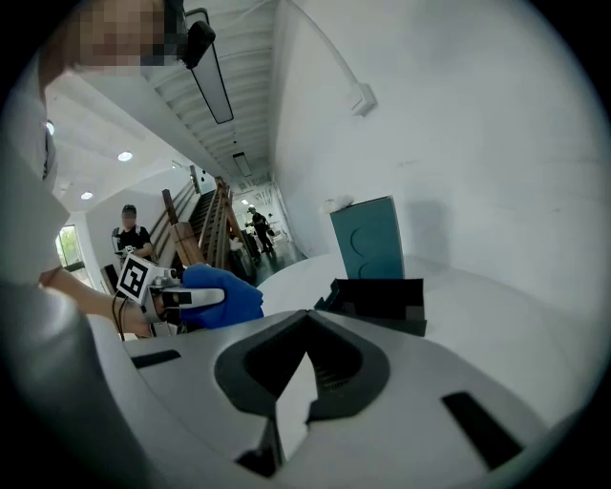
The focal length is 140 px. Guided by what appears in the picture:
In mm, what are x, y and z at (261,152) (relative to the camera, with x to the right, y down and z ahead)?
(-1003, -1960, 2845)

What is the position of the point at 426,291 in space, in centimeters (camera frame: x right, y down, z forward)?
(29.0, 12.4, 28.0)

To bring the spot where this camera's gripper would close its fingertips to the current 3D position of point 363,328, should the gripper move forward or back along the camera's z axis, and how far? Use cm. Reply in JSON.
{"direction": "back", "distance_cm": 3.4}

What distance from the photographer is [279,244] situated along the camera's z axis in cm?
417.7

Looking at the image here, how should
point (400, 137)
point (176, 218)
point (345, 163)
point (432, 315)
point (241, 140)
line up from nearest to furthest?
1. point (432, 315)
2. point (400, 137)
3. point (345, 163)
4. point (241, 140)
5. point (176, 218)

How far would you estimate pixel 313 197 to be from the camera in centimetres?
122.0

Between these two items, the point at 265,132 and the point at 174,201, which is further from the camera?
the point at 174,201

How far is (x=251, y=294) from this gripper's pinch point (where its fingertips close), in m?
0.175

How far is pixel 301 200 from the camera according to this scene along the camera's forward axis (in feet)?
5.456

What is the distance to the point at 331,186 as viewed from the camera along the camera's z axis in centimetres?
84.4

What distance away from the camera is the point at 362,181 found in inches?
22.41

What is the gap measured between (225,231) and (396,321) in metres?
2.854

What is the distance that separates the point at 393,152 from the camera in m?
0.368

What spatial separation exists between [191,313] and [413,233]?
23.74 inches

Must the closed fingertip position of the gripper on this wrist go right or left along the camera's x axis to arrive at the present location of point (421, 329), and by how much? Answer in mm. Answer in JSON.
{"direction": "right", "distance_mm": 203}

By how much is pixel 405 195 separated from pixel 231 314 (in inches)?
21.57

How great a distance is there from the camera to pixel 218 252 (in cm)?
183.3

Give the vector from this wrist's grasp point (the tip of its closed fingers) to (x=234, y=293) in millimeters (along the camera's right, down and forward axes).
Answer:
(-118, 40, 122)

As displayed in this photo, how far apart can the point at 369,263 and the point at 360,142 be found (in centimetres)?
46.2

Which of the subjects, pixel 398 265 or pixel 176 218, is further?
pixel 176 218

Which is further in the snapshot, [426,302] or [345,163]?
[345,163]

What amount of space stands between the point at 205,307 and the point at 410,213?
573 mm

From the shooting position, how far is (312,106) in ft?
2.120

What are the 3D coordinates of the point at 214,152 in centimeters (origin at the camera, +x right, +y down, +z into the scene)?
(-168.4, -161.7, 214.2)

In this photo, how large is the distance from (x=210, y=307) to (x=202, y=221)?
3784 millimetres

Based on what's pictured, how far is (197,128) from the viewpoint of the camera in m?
1.374

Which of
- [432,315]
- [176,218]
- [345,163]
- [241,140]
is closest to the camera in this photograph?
[432,315]
